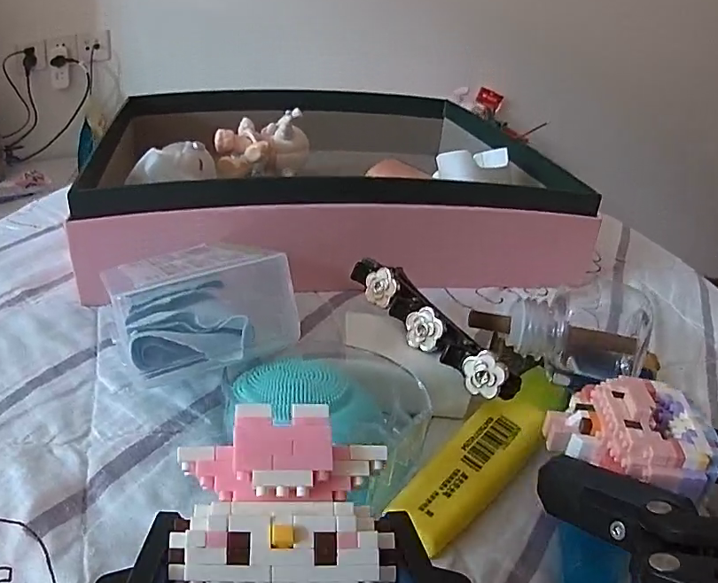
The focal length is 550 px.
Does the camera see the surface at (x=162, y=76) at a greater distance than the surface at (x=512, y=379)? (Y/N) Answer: Y.
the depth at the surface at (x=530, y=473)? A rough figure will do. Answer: About 18 cm.
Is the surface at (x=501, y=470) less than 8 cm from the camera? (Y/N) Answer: N.
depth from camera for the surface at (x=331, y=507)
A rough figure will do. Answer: About 10 cm.
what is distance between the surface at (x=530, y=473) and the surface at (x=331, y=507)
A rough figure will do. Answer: About 11 cm.
